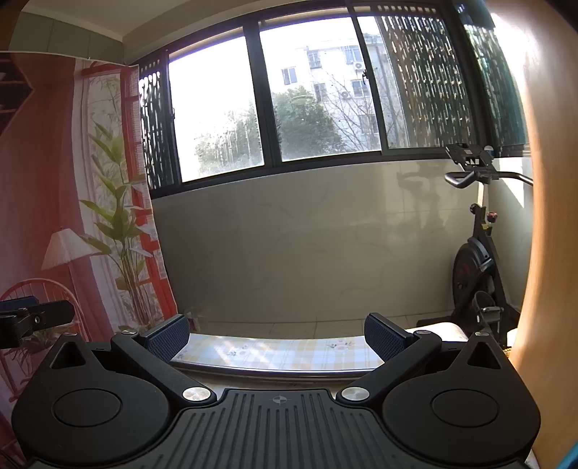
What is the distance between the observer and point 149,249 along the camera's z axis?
1265 mm

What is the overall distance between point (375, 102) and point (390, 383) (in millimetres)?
1979

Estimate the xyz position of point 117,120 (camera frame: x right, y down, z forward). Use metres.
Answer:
(-0.784, -0.657, 1.055)

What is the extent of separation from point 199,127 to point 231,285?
127.7 cm

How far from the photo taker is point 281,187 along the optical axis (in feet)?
5.664

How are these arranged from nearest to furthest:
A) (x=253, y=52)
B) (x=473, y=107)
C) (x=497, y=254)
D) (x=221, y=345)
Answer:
1. (x=221, y=345)
2. (x=497, y=254)
3. (x=473, y=107)
4. (x=253, y=52)

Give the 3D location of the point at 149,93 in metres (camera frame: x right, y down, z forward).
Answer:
(-1.158, -1.457, 1.957)

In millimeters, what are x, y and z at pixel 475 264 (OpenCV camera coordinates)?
(1041, 62, 1132)

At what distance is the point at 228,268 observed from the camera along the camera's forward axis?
76.50 inches

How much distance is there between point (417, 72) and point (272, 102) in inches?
44.34

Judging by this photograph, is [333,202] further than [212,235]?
No

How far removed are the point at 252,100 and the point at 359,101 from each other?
2.564 ft

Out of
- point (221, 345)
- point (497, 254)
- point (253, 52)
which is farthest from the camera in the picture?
point (253, 52)

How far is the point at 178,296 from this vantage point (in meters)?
2.103

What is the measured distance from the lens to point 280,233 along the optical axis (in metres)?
1.798

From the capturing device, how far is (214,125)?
1.914 m

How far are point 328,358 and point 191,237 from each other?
5.070ft

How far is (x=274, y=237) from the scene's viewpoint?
1.815 metres

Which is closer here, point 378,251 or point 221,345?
point 221,345

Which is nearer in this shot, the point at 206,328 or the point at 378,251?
the point at 378,251

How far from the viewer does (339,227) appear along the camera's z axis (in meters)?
1.698

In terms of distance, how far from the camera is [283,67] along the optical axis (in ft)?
5.432

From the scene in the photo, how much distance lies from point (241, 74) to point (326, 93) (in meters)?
0.677
